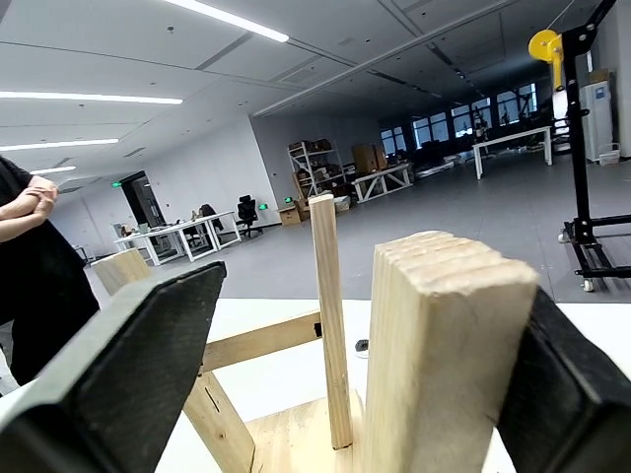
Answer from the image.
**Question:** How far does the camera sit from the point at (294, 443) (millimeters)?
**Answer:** About 298 millimeters.

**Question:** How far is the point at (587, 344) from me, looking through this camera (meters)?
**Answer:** 0.053 meters from the camera.

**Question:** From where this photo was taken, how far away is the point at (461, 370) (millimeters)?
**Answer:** That's 60 millimeters.

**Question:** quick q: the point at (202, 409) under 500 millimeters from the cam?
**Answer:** Yes.

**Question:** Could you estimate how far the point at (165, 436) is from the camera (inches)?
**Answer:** About 2.6 inches from the camera.

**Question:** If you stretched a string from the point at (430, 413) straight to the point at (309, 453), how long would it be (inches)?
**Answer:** Looks like 10.7 inches.

